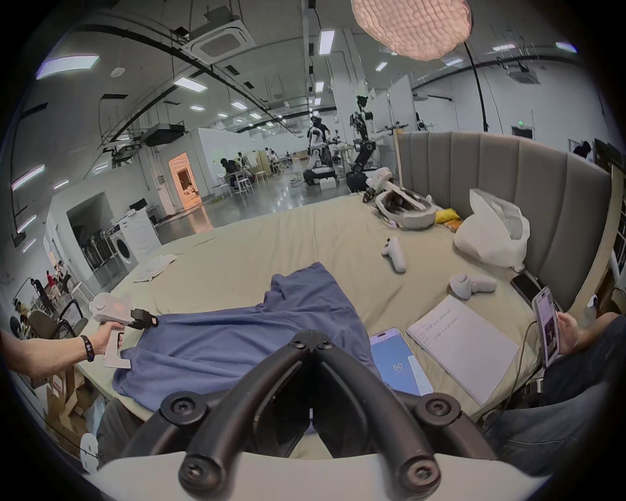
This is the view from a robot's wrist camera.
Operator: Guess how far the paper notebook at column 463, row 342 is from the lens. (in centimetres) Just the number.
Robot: 23.8
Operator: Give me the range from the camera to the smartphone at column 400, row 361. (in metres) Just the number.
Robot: 0.257
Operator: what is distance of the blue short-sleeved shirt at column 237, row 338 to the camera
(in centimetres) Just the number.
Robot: 36.3
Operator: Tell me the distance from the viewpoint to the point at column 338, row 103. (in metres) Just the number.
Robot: 4.602
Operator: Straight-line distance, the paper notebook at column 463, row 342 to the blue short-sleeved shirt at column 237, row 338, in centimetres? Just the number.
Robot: 46.4
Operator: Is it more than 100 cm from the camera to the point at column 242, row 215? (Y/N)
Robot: Y.
